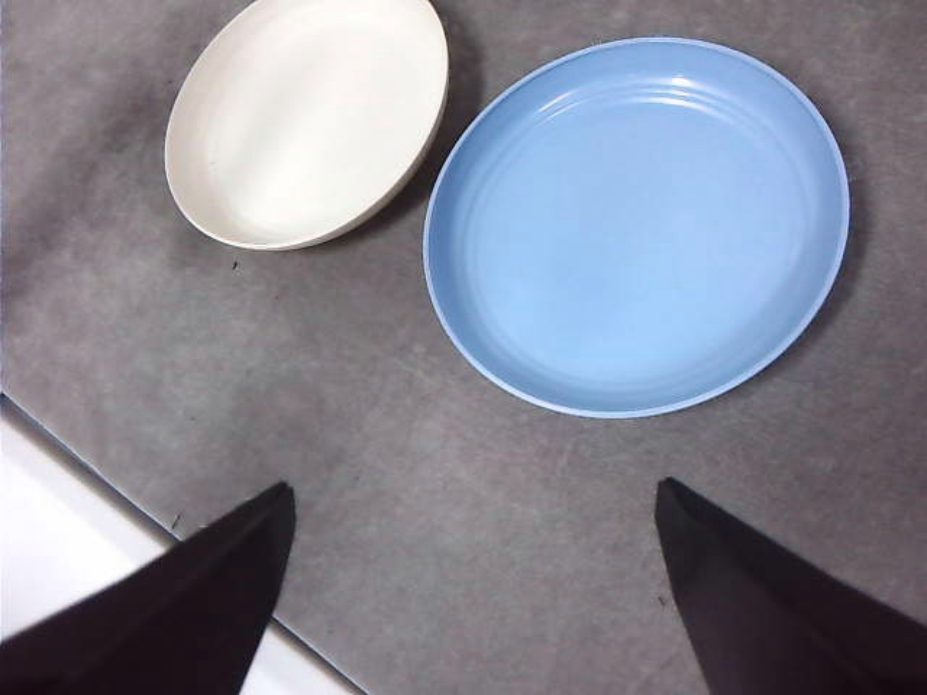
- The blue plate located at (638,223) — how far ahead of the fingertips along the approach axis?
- 0.230 m ahead.
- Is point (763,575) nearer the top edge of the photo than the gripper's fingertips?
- No.
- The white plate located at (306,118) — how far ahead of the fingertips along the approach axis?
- 0.343 m ahead.
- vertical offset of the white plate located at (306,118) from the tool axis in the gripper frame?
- Move 0.056 m up.
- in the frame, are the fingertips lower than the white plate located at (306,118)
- Yes.
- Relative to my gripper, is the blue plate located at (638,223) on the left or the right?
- I'm going with right.
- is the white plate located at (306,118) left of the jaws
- Yes
